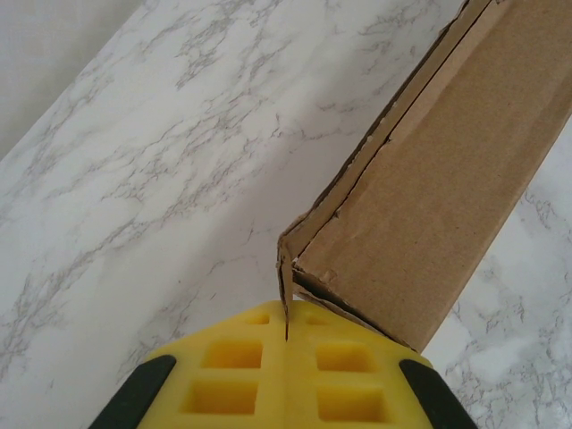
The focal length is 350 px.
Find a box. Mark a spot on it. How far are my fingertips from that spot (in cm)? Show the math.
Where the fingertips would meet: pixel (288, 322), depth ≈ 9.5 cm
Box: pixel (390, 243), depth ≈ 11.6 cm
Forward = object depth - fingertip depth = 11.6 - 9.5 = 2.1 cm
Right of the fingertips ≈ 3.4 cm
Down from the fingertips ≈ -2.0 cm
Total distance = sqrt(forward^2 + right^2 + down^2) = sqrt(2.1^2 + 3.4^2 + (-2.0)^2) = 4.5 cm
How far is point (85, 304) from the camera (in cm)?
32.8
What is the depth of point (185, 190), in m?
0.349
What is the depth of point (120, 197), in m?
0.367
